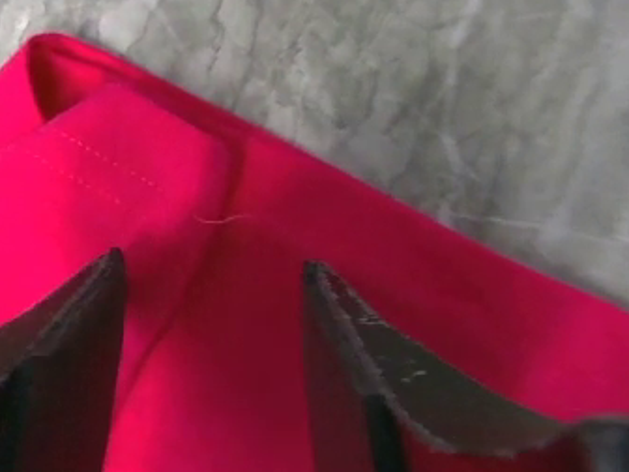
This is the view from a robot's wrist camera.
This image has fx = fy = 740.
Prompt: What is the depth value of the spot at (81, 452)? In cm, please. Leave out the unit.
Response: 10.7

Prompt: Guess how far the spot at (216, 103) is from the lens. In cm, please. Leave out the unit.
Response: 16.3

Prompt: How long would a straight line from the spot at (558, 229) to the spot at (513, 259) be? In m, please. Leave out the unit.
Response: 0.011

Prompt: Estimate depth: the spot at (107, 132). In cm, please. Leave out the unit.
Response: 15.1

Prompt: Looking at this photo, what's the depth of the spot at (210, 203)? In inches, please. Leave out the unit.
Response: 6.1

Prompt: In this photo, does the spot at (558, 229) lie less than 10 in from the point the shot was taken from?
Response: yes

